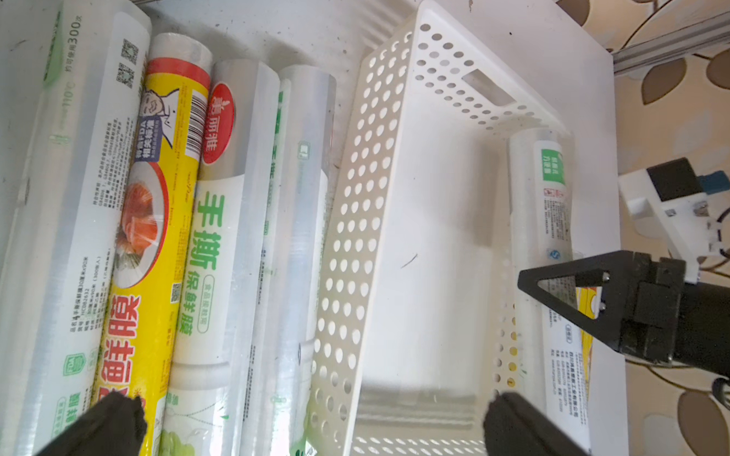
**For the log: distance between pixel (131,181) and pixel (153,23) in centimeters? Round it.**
approx. 11 centimeters

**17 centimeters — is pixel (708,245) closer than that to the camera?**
nope

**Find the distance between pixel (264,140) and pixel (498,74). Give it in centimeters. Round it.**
approx. 24 centimeters

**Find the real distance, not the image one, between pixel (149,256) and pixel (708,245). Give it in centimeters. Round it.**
approx. 38 centimeters

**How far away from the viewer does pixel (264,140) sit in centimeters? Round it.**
approx. 24 centimeters

